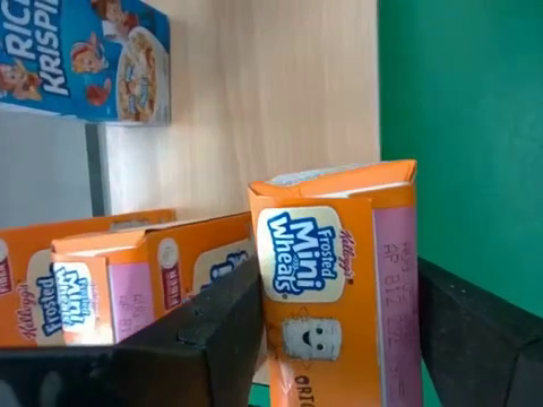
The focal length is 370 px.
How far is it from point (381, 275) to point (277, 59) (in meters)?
0.17

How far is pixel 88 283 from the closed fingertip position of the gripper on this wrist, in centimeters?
7.6

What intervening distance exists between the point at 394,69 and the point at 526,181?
0.15 metres

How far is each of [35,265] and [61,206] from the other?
5.743 feet

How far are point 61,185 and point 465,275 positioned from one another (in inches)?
69.91

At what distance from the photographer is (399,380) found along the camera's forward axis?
0.275ft

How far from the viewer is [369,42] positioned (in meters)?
0.19

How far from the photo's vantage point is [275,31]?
0.22 meters

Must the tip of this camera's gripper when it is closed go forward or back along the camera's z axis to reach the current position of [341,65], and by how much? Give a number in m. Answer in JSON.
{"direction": "forward", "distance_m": 0.093}

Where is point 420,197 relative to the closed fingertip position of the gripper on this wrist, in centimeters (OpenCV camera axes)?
(11.7, -2.6, 21.7)

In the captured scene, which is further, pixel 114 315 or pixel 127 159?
pixel 127 159

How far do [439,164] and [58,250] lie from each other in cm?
29.5

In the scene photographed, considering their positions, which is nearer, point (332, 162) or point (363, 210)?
point (363, 210)

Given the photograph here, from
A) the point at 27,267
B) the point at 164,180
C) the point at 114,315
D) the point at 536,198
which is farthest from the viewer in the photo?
the point at 536,198

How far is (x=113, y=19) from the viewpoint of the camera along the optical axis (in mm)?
206

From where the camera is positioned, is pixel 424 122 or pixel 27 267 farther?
pixel 424 122

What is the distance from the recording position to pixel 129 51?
0.709ft

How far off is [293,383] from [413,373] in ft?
0.10

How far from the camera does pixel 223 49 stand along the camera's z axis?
0.757 ft

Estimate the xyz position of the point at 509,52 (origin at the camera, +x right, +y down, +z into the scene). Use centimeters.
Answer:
(19.7, -12.5, 28.6)

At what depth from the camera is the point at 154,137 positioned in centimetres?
25.7

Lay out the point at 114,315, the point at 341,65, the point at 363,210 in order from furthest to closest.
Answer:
the point at 341,65
the point at 114,315
the point at 363,210

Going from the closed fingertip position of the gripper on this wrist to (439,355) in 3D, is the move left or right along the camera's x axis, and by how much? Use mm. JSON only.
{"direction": "right", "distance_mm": 18}

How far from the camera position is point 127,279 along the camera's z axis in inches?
4.42

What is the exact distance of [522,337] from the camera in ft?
0.18

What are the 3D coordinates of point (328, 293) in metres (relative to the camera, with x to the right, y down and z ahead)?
(0.013, 0.021, 0.084)

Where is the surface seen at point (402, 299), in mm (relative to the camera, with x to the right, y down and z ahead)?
(30, 22, 82)
